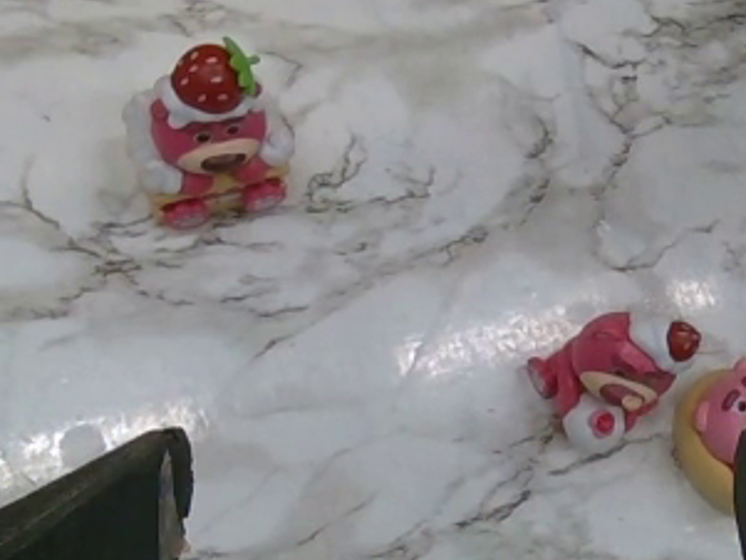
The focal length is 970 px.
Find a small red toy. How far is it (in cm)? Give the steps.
Position in the image: (618, 370)
Edges: (581, 332), (654, 405)
Apparent span = √((654 - 581)² + (405 - 332)²) = 103 px
Physical span ≈ 3.6 cm
Depth = focal length × physical span / apparent span = 970 × 3.6 / 103 = 33.9 cm
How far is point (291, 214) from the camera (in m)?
0.36
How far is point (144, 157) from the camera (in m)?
0.32
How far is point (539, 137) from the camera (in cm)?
39.5
